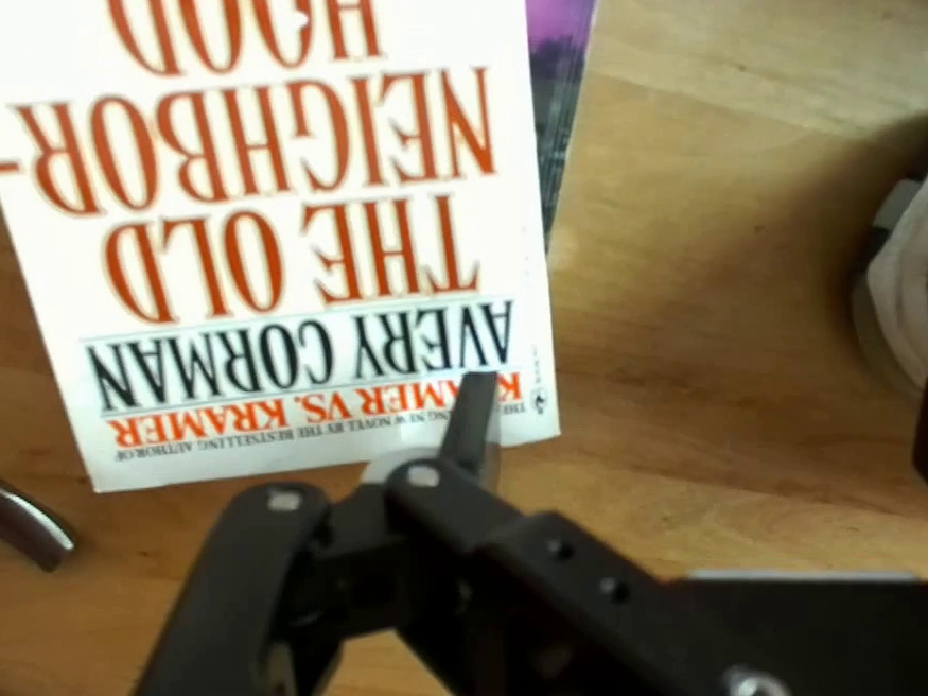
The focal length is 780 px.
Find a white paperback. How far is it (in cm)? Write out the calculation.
Pixel: (244, 82)
Edges: (3, 212), (536, 170)
Size in pixels = sqrt((536 - 3)^2 + (212 - 170)^2) = 535 px
Real size: about 10.6 cm
Depth = focal length * real size / size in pixels = 780 * 10.6 / 535 = 15.5 cm
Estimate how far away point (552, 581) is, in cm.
8.6
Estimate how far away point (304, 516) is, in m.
0.104
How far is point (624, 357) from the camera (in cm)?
23.3
